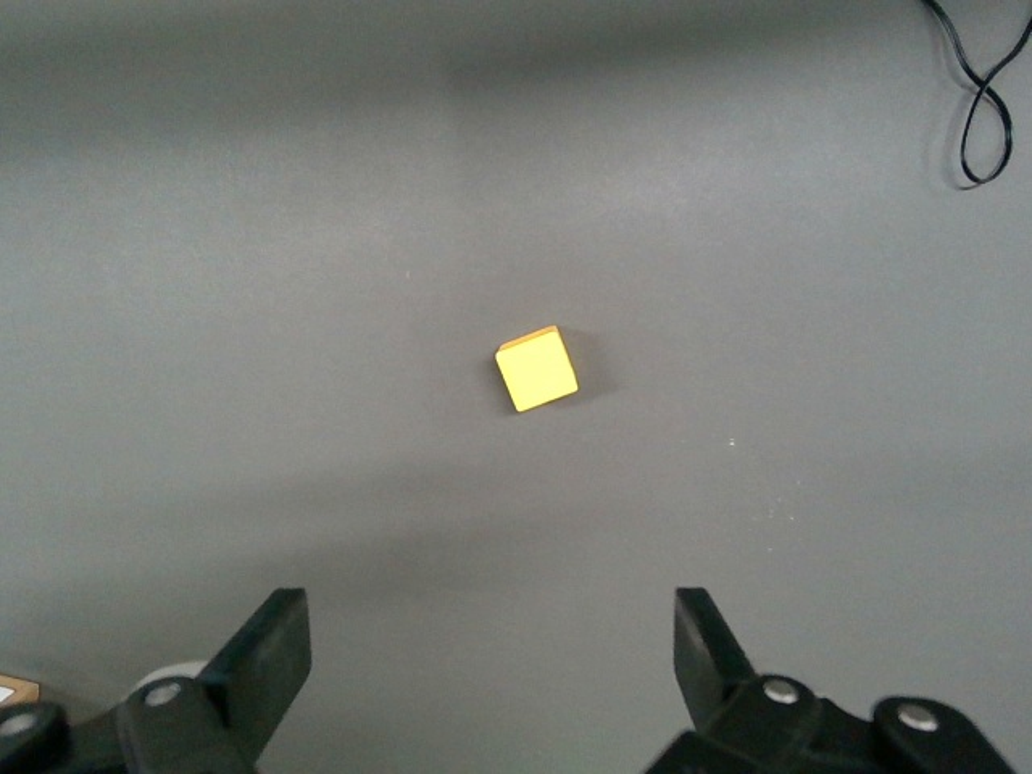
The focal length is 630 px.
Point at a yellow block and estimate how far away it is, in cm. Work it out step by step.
Location: (536, 366)
Endpoints: (524, 335), (548, 400)
Size in pixels = √((548 − 524)² + (400 − 335)²) = 69 px
Real size ≈ 5.4 cm
Depth = focal length × real size ÷ size in pixels = 630 × 5.4 ÷ 69 = 49.3 cm
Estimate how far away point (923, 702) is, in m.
0.102
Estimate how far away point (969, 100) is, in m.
0.480
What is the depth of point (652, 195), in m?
0.503
